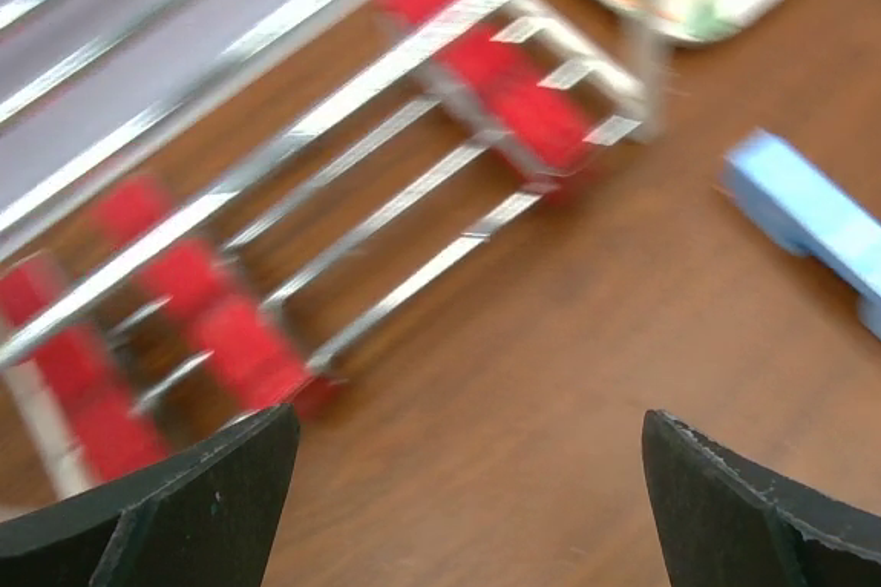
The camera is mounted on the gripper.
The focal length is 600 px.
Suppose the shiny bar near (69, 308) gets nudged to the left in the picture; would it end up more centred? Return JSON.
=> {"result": "no"}
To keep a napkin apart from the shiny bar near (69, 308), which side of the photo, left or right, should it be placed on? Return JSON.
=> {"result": "right"}
